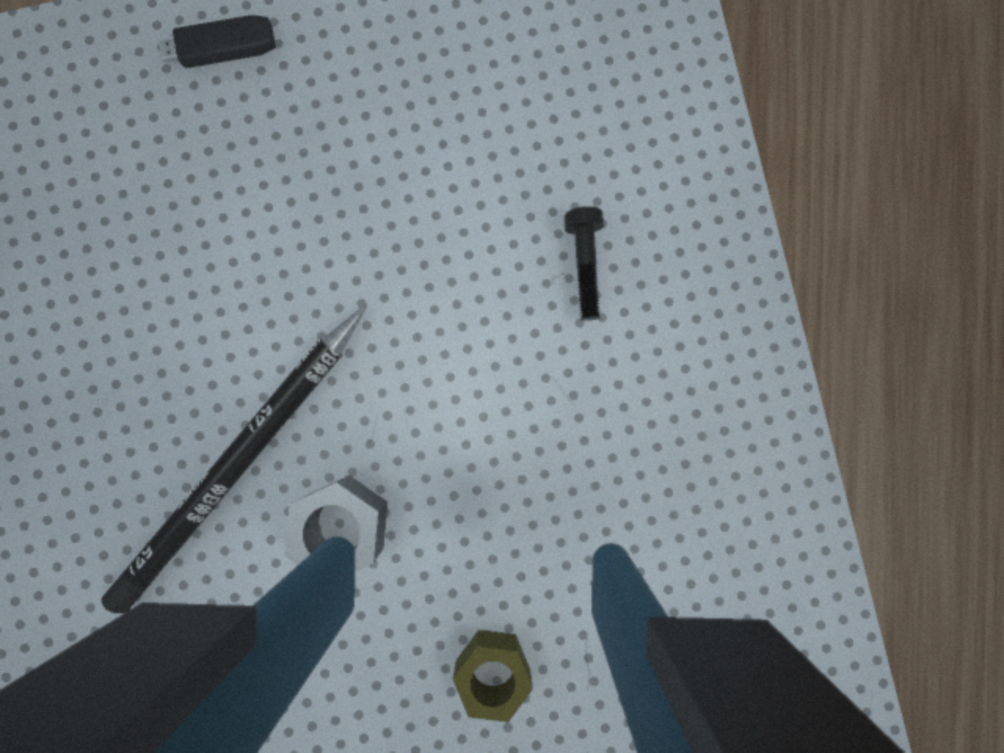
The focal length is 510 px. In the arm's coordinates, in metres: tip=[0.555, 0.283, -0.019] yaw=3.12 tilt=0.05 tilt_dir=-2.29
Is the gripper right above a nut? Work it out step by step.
Nut: pixel (350, 498)
Going straight down, the gripper lands at: (480, 524)
Offset right in the image ≈ -0.046 m
Offset up in the image ≈ 0.013 m
Image right, in the arm's axes = (cos(yaw), sin(yaw)) = (cos(3.12), sin(3.12)) = (-1.000, 0.022)
Image up, in the arm's axes = (-sin(yaw), cos(yaw)) = (-0.022, -1.000)
Move = offset right · image right + offset up · image up = -0.046 · (-1.000, 0.022) + 0.013 · (-0.022, -1.000) = (0.046, -0.014) m
Target = tip + move = (0.555, 0.283) + (0.046, -0.014) = (0.601, 0.269) m
Distance to move = √(0.046² + (-0.014)²) = 0.048 m
Lined up (within 0.02 m)? 0.048 ≥ 0.02, so no
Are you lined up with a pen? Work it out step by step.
Pen: pixel (229, 468)
Going straight down, the gripper lands at: (480, 524)
Offset right in the image ≈ -0.093 m
Offset up in the image ≈ 0.022 m
Image right, in the arm's axes = (cos(yaw), sin(yaw)) = (cos(3.12), sin(3.12)) = (-1.000, 0.022)
Image up, in the arm's axes = (-sin(yaw), cos(yaw)) = (-0.022, -1.000)
Move = offset right · image right + offset up · image up = -0.093 · (-1.000, 0.022) + 0.022 · (-0.022, -1.000) = (0.093, -0.024) m
Target = tip + move = (0.555, 0.283) + (0.093, -0.024) = (0.648, 0.259) m
Distance to move = √(0.093² + (-0.024)²) = 0.096 m
Lined up (within 0.02 m)? 0.096 ≥ 0.02, so no
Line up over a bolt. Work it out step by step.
Bolt: pixel (585, 256)
Going straight down, the gripper lands at: (480, 524)
Offset right in the image ≈ 0.039 m
Offset up in the image ≈ 0.105 m
Image right, in the arm's axes = (cos(yaw), sin(yaw)) = (cos(3.12), sin(3.12)) = (-1.000, 0.022)
Image up, in the arm's axes = (-sin(yaw), cos(yaw)) = (-0.022, -1.000)
Move = offset right · image right + offset up · image up = 0.039 · (-1.000, 0.022) + 0.105 · (-0.022, -1.000) = (-0.041, -0.104) m
Target = tip + move = (0.555, 0.283) + (-0.041, -0.104) = (0.514, 0.179) m
Distance to move = √((-0.041)² + (-0.104)²) = 0.112 m
Lined up to begin with (within 0.02 m)? 0.112 ≥ 0.02, so no
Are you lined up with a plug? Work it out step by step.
Plug: pixel (218, 41)
Going straight down, the gripper lands at: (480, 524)
Offset right in the image ≈ -0.106 m
Offset up in the image ≈ 0.188 m
Image right, in the arm's axes = (cos(yaw), sin(yaw)) = (cos(3.12), sin(3.12)) = (-1.000, 0.022)
Image up, in the arm's axes = (-sin(yaw), cos(yaw)) = (-0.022, -1.000)
Move = offset right · image right + offset up · image up = -0.106 · (-1.000, 0.022) + 0.188 · (-0.022, -1.000) = (0.102, -0.190) m
Target = tip + move = (0.555, 0.283) + (0.102, -0.190) = (0.657, 0.093) m
Distance to move = √(0.102² + (-0.190)²) = 0.216 m
Lined up (within 0.02 m)? 0.216 ≥ 0.02, so no
